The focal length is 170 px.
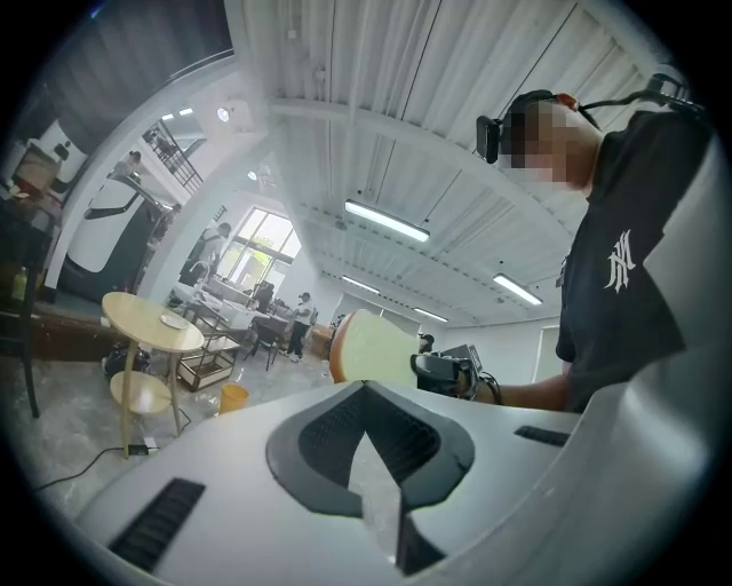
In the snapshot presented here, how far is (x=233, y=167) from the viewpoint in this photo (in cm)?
114.9

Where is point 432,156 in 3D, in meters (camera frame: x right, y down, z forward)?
(0.636, -1.315, 1.340)

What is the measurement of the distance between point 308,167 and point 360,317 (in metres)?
2.362

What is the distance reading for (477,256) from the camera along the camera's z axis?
2.514m

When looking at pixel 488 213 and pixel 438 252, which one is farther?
pixel 438 252

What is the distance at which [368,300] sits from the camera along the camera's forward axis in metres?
4.411

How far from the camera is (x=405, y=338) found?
0.234 m

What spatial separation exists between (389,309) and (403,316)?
1.385ft

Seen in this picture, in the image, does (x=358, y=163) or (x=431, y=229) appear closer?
(x=358, y=163)

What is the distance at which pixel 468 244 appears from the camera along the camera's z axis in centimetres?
234.8

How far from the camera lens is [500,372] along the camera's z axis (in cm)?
303.3

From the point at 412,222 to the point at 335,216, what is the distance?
1.210m

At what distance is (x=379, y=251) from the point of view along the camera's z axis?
3.227 metres

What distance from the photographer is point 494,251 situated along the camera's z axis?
2.252 meters

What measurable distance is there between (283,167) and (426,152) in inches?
69.12

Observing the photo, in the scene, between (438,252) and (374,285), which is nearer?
(438,252)

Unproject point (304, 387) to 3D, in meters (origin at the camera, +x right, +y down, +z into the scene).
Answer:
(-0.965, 1.477, 2.422)

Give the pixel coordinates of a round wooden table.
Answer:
[132,313]

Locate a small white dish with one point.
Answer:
(175, 322)

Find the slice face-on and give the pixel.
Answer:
(372, 349)
